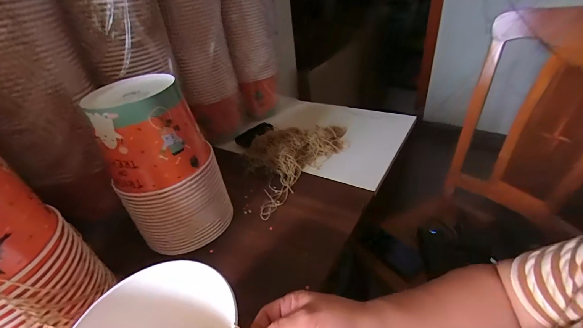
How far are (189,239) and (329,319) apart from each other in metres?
0.32

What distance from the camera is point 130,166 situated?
1.350ft

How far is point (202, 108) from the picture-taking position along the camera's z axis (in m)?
0.74

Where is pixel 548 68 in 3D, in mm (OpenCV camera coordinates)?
(665, -247, 750)

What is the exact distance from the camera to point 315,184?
63.6 centimetres

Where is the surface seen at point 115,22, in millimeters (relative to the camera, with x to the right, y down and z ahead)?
(-295, -237, 486)

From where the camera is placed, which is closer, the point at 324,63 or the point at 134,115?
the point at 134,115

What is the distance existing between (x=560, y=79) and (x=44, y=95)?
1.10 metres

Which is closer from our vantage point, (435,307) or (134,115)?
(435,307)

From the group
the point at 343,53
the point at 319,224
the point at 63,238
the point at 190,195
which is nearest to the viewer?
the point at 63,238

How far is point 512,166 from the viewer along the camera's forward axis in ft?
2.84

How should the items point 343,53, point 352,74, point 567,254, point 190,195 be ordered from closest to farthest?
point 567,254
point 190,195
point 343,53
point 352,74

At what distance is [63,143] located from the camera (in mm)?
477

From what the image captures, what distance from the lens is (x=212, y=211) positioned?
49.6 cm

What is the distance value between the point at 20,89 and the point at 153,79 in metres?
0.18

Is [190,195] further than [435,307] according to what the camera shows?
Yes

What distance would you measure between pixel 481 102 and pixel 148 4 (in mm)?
880

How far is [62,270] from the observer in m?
0.34

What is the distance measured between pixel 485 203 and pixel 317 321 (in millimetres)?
919

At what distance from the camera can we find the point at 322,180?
64.8 cm

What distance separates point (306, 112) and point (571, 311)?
2.610 feet

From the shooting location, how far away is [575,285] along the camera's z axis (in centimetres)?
25.3

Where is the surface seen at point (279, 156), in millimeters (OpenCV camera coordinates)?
(-27, -16, 672)
